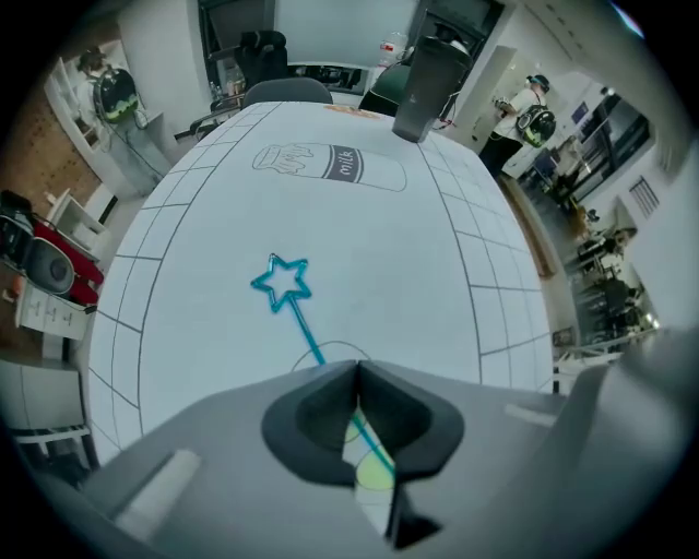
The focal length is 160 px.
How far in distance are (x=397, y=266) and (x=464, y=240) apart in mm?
106

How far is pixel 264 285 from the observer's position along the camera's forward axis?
117 mm

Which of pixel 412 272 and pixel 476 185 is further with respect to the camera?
pixel 476 185

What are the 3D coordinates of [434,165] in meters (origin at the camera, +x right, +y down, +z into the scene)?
(0.135, -0.194, 0.231)

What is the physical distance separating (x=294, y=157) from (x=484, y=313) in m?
0.29

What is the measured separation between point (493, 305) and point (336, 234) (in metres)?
0.18

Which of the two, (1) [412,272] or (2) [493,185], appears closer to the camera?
(1) [412,272]

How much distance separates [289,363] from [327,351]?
0.089 ft

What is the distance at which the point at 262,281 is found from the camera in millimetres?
118

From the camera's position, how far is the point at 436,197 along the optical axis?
0.19 meters

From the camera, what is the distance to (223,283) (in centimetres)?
11.1

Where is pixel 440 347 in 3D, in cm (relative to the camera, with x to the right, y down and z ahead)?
(7.2, 5.7, 12.3)

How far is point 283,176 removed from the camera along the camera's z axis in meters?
0.16

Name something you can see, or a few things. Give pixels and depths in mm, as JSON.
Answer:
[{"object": "star stick", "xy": [304, 326], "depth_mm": 112}, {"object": "milk-bottle drawing", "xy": [327, 166], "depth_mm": 178}]

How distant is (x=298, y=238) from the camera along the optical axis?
13.6cm

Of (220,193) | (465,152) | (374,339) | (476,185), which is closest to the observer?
(374,339)

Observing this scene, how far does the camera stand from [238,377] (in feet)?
0.30

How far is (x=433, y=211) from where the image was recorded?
0.18 metres
